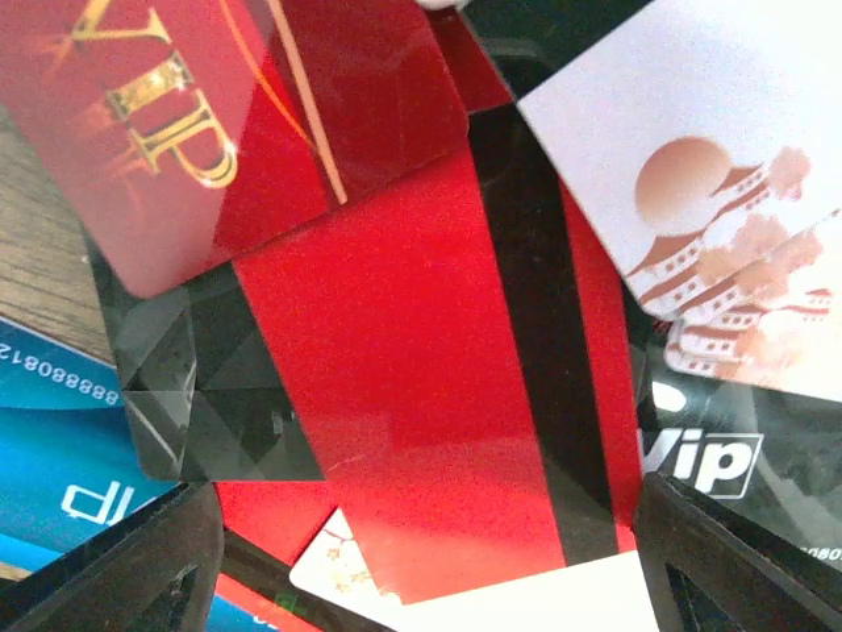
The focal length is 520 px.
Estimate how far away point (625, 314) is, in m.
0.077
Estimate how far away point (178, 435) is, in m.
0.087
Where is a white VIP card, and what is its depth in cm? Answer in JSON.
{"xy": [691, 131], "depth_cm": 6.5}
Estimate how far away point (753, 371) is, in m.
0.080
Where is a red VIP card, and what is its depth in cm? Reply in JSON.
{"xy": [198, 128], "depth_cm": 6.7}
